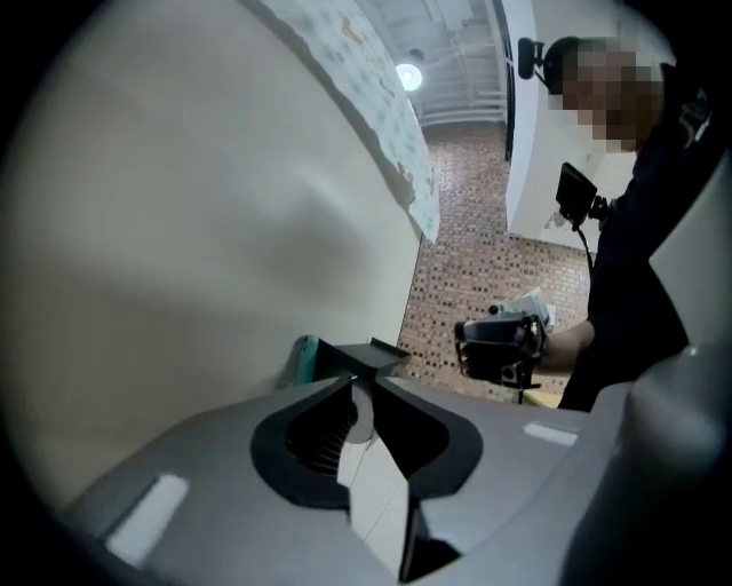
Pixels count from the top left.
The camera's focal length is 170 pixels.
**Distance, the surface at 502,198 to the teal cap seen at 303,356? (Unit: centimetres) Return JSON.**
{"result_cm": 309}

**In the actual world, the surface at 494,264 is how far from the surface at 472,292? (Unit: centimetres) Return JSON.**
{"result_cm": 46}

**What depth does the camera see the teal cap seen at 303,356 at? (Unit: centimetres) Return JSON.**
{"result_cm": 21}

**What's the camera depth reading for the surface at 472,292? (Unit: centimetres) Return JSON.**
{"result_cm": 192}

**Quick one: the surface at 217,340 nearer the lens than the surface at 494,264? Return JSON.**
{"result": true}

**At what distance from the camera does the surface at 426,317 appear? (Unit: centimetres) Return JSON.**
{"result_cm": 209}

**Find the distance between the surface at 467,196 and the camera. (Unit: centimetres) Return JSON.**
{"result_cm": 221}

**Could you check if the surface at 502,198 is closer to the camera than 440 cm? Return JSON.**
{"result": true}

